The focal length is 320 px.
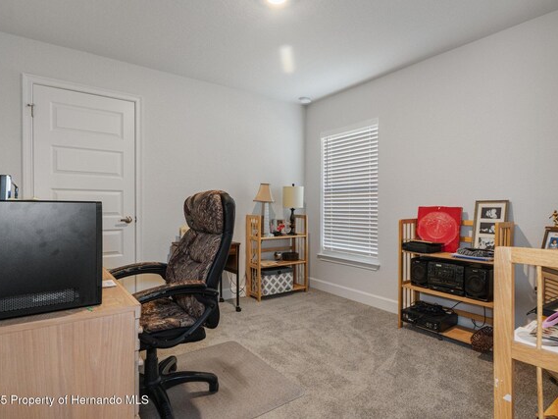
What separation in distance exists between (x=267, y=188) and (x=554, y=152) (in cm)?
263

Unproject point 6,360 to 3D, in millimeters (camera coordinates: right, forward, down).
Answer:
(-818, 977, 453)

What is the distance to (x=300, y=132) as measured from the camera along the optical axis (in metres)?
4.45

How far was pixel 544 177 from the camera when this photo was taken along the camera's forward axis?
2314 millimetres

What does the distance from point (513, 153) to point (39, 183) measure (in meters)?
3.92

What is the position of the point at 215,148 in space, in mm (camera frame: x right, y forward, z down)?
(-739, 3740, -707)

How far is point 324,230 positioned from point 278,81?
1918 mm

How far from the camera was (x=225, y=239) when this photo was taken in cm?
178

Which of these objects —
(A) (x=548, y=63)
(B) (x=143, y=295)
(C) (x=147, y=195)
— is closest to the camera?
(B) (x=143, y=295)

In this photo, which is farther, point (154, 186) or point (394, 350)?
point (154, 186)

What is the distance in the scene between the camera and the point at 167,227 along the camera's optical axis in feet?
11.3

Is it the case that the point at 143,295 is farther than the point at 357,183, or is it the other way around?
the point at 357,183

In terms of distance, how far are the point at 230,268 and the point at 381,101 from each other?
2.48m

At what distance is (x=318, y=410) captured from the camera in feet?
5.69

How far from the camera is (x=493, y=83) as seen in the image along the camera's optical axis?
258 centimetres

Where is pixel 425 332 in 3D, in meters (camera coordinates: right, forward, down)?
(1.28, 2.79, 1.07)

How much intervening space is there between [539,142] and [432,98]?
0.98 m

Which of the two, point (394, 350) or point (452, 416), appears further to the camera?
point (394, 350)

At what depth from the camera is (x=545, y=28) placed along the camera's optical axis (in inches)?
90.5

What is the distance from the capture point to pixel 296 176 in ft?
14.5

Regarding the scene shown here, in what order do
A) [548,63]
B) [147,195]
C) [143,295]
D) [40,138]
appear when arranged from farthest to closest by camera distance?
[147,195], [40,138], [548,63], [143,295]

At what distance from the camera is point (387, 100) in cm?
338

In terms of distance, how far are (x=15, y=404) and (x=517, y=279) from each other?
3.01 metres
